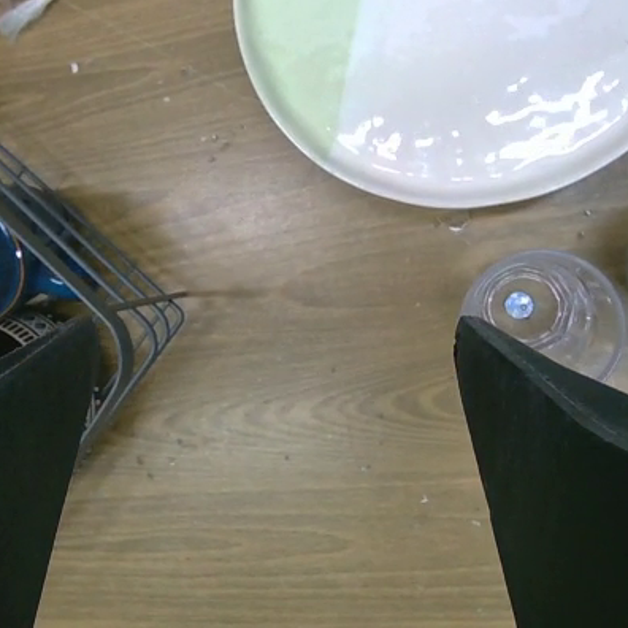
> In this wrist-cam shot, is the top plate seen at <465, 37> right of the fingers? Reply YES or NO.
YES
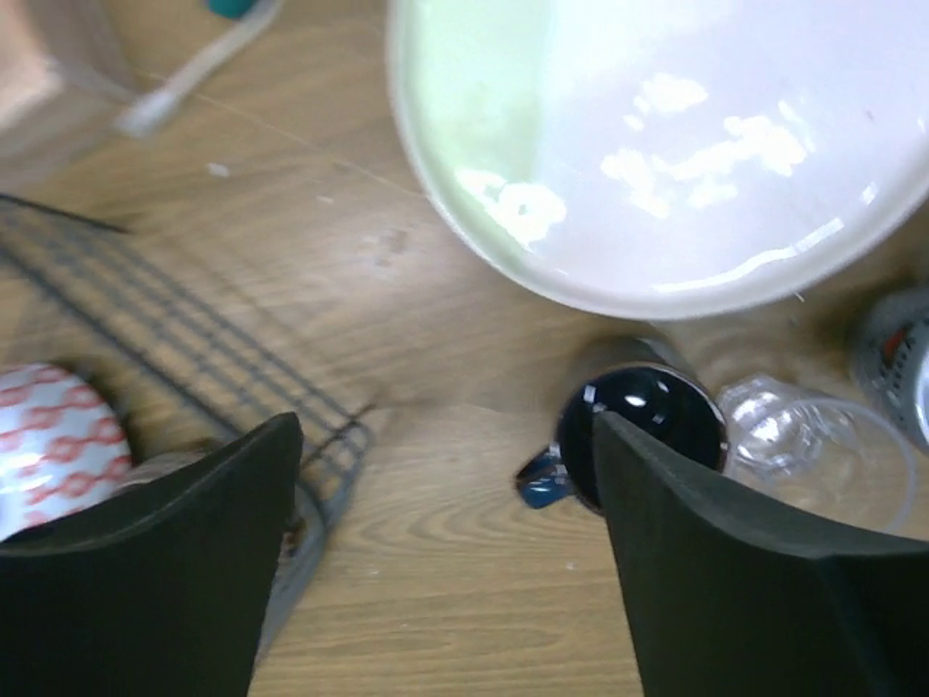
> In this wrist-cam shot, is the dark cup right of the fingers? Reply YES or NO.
YES
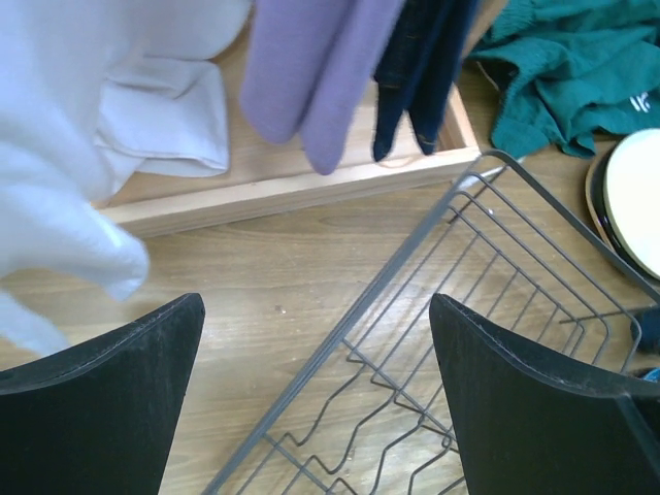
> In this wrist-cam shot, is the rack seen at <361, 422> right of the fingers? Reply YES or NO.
YES
